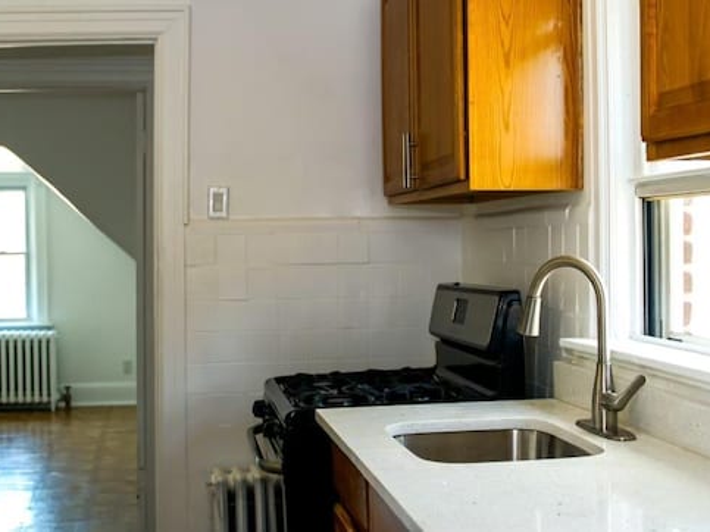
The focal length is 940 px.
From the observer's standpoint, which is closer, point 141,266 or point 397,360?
point 397,360

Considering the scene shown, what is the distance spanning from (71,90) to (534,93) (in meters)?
2.13

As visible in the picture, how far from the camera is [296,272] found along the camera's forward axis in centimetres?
306

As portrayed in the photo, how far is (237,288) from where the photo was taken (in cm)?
303

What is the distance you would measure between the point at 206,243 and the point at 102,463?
3356 mm

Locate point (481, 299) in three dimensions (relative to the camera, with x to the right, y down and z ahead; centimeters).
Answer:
(33, 9, 247)

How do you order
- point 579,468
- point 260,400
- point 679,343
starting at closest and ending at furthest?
point 579,468, point 679,343, point 260,400

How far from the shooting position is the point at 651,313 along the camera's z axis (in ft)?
6.92

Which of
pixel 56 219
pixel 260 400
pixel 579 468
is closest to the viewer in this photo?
pixel 579 468

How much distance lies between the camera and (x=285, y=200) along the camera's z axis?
3.05 metres

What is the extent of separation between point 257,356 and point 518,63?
1328mm

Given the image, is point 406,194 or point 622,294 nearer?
point 622,294

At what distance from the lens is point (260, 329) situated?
3.04 metres

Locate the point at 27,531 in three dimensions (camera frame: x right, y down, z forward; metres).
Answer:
(-1.55, 1.25, 4.46)

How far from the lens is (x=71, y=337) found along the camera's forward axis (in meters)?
7.97

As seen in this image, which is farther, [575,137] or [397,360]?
[397,360]

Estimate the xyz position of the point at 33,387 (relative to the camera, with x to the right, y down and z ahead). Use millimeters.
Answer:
(-2650, 998, 7769)

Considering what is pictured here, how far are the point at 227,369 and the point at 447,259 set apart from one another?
2.66 feet

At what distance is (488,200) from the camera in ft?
9.29

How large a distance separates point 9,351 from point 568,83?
6486 mm

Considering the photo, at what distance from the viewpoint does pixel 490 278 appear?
2.91 meters

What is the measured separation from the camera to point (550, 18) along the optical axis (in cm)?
223

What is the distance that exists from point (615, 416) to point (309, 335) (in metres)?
1.38
